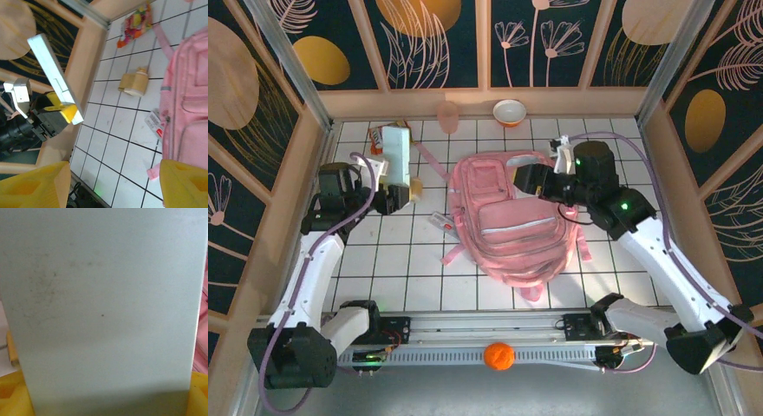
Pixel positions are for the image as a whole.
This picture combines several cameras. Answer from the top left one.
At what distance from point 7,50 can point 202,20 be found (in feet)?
2.178

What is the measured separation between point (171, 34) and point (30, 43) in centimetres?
39.8

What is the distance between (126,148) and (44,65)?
0.336 meters

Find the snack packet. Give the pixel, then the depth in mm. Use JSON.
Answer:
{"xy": [136, 24], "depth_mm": 603}

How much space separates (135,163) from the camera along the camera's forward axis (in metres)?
0.473

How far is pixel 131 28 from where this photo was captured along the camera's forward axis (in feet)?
2.010

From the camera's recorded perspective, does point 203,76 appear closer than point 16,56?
Yes

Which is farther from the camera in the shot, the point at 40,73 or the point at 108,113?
the point at 40,73

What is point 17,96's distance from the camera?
1.103 feet

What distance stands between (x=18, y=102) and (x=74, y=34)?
568 mm

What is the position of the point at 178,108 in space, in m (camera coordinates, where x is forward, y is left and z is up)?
(0.324, -0.144, -0.009)

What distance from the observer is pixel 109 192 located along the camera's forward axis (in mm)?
519

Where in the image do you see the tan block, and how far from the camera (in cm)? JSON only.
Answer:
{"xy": [134, 83], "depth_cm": 50.0}

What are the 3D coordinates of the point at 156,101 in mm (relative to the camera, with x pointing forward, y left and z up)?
(475, -148, 7)

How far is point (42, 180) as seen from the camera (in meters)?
0.070

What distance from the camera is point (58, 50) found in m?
0.770

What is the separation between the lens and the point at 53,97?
0.386 metres

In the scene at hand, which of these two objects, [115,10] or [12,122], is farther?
[115,10]

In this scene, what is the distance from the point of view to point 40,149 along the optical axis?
2.487 feet
